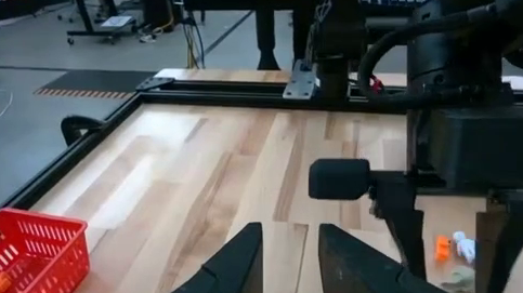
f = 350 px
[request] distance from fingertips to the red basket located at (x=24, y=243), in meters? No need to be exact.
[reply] roughly 0.38 meters
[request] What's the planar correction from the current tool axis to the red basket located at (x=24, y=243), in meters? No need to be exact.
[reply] 0.26 meters to the left, 0.14 meters down
